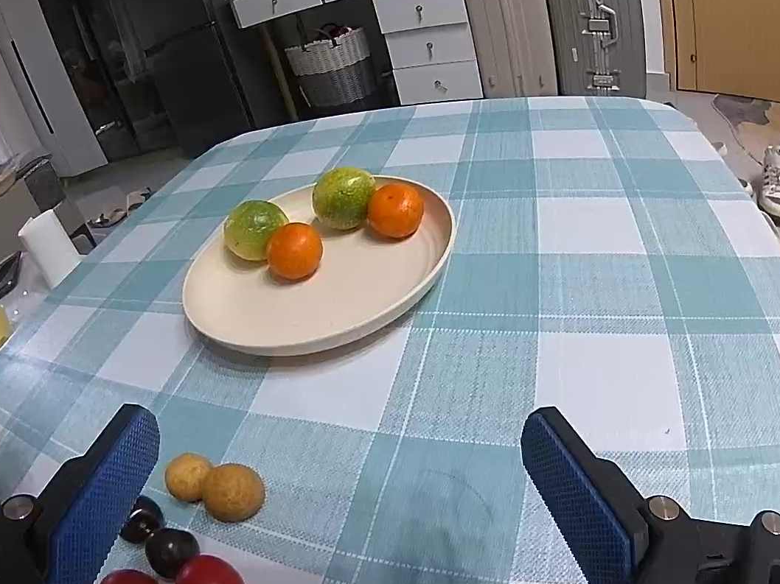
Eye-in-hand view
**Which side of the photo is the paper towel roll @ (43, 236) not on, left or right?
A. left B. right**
B

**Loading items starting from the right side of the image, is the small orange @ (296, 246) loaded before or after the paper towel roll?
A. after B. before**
B

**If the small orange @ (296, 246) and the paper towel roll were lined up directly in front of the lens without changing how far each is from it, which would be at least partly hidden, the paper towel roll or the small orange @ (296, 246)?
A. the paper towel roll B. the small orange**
A

